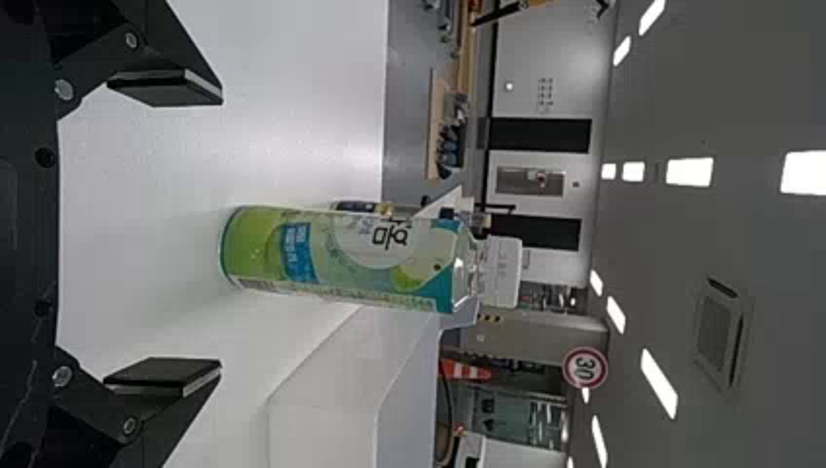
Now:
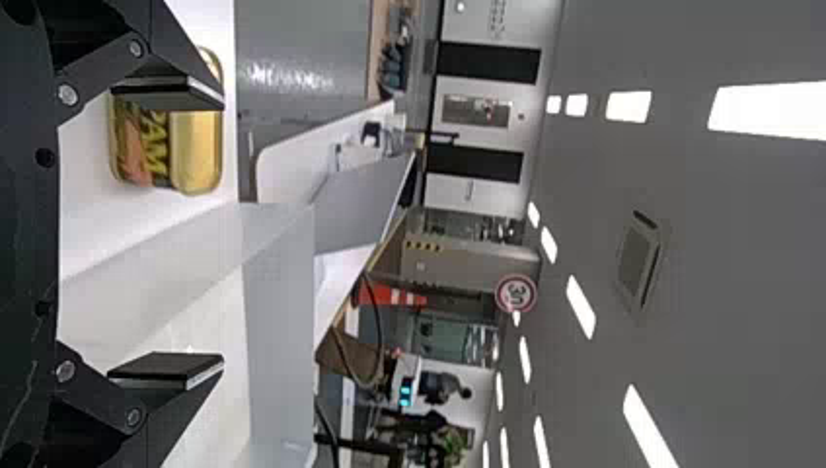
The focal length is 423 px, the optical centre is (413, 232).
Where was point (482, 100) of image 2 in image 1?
[535, 170]
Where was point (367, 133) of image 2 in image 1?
[442, 218]
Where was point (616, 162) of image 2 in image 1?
[682, 228]
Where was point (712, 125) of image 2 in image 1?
[785, 188]
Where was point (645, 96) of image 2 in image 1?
[707, 162]
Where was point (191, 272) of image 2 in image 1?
[379, 356]
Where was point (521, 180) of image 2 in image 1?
[580, 247]
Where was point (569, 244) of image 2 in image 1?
[638, 314]
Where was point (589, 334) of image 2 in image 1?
[672, 414]
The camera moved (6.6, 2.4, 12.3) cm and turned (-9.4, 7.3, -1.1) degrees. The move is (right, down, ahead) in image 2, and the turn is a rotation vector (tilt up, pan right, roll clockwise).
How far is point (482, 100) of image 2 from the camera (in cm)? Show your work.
In image 1: (535, 170)
Lens distortion: small
With the camera's turn undone = (535, 170) rotated by (9.4, -7.3, 1.1) degrees = (484, 101)
Disparity in x = 484 - 482 = 2 px, too small to triangulate
Estimated depth: about 1066.9 cm
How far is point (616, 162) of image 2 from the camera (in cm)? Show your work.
In image 1: (682, 228)
Lens distortion: small
With the camera's turn undone = (682, 228) rotated by (9.4, -7.3, 1.1) degrees = (615, 165)
Disparity in y = 165 - 162 = 3 px, too small to triangulate
Estimated depth: about 491.1 cm
